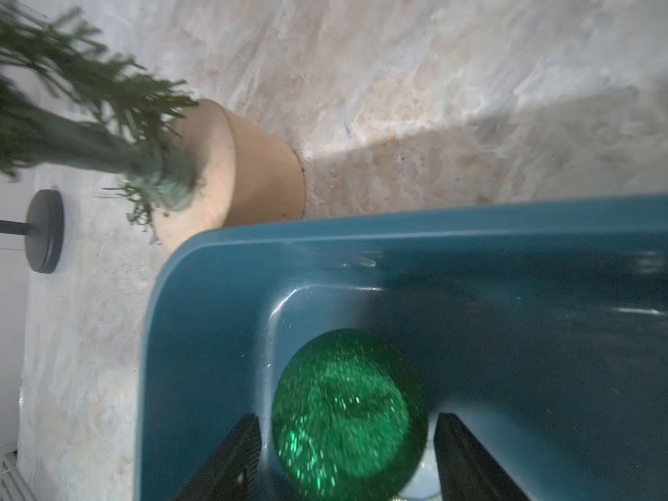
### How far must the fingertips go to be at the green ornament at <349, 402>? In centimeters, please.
1.2 centimeters

